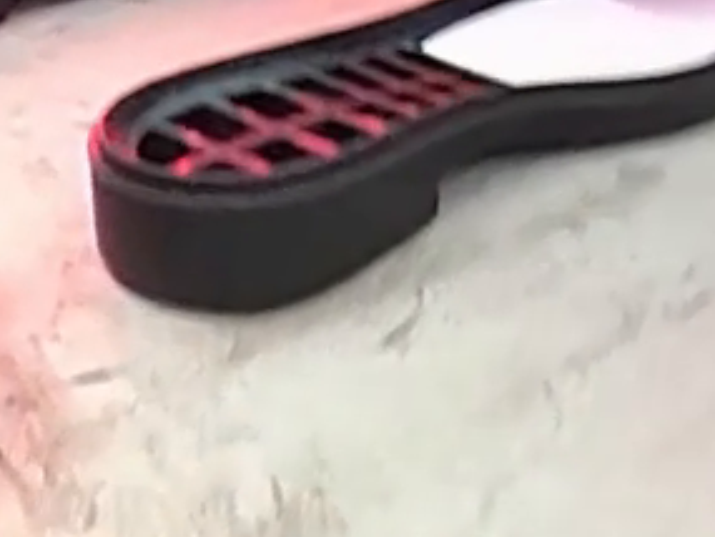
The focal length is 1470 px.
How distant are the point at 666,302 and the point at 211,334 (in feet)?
0.380

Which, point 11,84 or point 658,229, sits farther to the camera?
point 11,84

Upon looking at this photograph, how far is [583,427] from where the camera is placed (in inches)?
13.33

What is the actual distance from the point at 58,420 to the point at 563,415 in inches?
4.62

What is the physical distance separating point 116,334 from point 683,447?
14.1cm

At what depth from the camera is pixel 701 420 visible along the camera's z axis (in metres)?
0.338

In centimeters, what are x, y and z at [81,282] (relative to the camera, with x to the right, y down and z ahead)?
(-7.4, 0.4, 38.9)

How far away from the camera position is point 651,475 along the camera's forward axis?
0.323 m

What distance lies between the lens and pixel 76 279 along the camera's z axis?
39.0 centimetres

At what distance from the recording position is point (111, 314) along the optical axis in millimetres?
376

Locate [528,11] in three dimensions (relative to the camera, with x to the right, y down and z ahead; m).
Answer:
(0.057, -0.086, 0.493)

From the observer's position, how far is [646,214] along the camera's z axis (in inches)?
16.27

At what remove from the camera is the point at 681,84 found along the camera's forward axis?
44.0 centimetres

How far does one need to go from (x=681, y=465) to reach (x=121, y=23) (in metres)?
0.298

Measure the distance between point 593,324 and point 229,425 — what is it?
97 mm

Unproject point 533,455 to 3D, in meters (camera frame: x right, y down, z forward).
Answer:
(0.039, 0.041, 0.329)

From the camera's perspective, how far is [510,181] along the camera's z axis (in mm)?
431

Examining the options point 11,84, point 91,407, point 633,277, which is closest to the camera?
point 91,407

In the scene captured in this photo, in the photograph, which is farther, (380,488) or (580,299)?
(580,299)

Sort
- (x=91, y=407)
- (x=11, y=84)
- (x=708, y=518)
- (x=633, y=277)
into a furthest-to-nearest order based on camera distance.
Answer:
(x=11, y=84) > (x=633, y=277) > (x=91, y=407) > (x=708, y=518)

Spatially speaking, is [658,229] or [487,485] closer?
[487,485]

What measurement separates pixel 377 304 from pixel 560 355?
0.163 ft

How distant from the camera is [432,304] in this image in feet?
1.244
